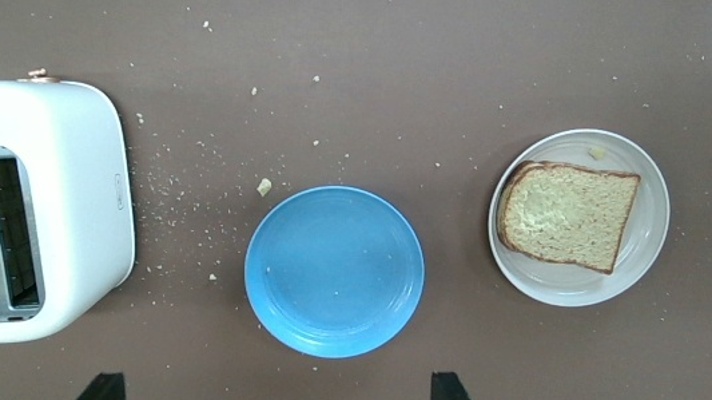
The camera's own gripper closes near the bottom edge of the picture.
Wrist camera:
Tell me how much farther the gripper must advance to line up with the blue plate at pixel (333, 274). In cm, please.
42 centimetres
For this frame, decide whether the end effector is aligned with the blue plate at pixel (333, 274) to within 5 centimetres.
No
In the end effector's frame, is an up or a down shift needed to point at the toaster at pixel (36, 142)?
Up
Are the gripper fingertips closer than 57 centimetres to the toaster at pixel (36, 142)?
Yes
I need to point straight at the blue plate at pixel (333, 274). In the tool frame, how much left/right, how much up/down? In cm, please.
Right 3 centimetres, then down 7 centimetres
